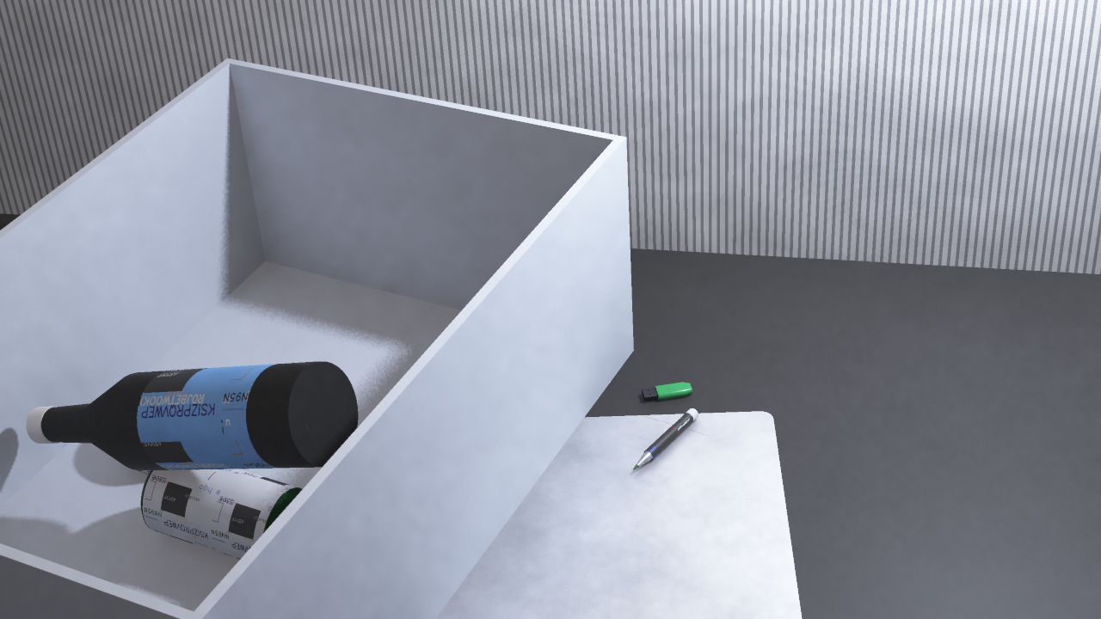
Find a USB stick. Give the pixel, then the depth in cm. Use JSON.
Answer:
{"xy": [667, 391], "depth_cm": 150.3}

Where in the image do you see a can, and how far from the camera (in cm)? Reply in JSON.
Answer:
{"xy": [214, 506], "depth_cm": 133.4}

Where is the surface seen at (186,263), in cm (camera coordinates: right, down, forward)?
(-33.2, -4.2, 159.4)

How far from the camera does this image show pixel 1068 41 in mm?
1585

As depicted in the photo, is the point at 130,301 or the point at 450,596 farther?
the point at 130,301

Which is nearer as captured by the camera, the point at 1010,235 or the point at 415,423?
the point at 415,423

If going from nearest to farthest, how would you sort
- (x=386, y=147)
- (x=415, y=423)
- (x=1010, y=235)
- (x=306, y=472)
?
1. (x=415, y=423)
2. (x=306, y=472)
3. (x=386, y=147)
4. (x=1010, y=235)

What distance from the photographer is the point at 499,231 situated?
1.550 m

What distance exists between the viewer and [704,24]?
5.384 feet

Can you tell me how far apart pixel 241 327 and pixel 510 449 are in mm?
375

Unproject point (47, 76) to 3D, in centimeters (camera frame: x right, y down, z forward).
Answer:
(-52.2, -24.1, 181.2)

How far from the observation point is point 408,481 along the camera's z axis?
47.86 inches

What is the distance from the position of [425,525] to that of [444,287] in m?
0.404

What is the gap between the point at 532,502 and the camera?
140.8 cm

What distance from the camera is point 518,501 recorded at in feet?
4.601

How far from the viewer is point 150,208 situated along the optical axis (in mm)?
1527

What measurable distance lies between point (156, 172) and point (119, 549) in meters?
0.340

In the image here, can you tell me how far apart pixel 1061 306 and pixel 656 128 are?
42.0 cm

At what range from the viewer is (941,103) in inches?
64.74
